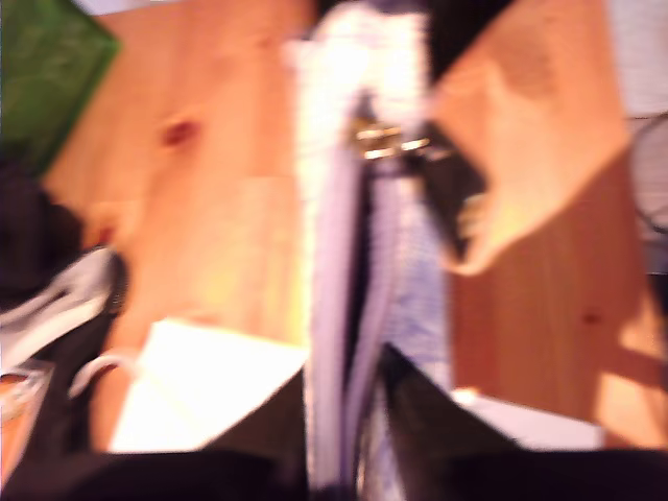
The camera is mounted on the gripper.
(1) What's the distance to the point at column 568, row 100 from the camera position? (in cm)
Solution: 33.4 cm.
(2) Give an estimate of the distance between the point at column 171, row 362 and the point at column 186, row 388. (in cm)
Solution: 2.4 cm.
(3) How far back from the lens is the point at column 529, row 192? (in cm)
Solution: 31.9 cm.
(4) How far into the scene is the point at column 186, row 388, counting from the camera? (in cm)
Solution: 33.4 cm.
